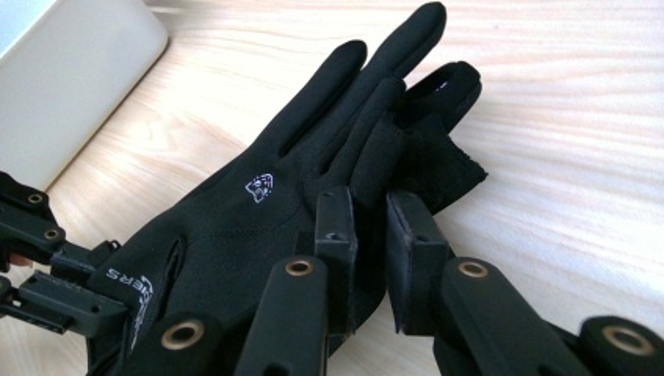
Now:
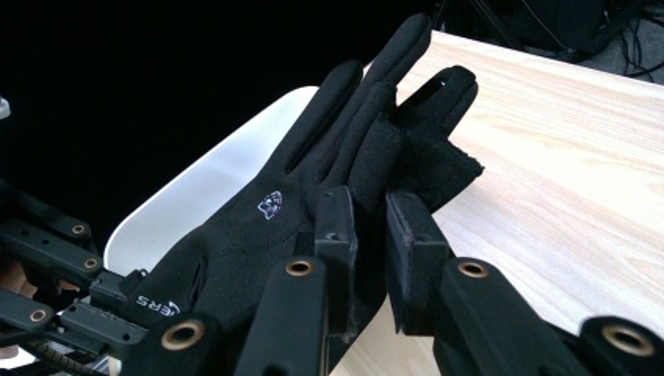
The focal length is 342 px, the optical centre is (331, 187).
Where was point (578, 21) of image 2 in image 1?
out of view
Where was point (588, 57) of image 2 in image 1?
out of view
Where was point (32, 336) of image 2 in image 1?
moved
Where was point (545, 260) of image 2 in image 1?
[244, 20]
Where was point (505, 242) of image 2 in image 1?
[221, 23]
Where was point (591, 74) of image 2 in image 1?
out of view
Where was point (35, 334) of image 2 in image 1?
moved
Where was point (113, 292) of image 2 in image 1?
moved
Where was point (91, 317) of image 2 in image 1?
moved
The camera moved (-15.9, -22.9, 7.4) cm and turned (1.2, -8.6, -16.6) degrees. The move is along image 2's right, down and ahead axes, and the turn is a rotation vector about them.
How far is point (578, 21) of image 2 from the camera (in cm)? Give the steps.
Match in image 1: out of view, so can't triangulate
Depth ≈ 110.3 cm
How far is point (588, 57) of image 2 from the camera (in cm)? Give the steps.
Match in image 1: out of view, so can't triangulate
Depth ≈ 119.5 cm
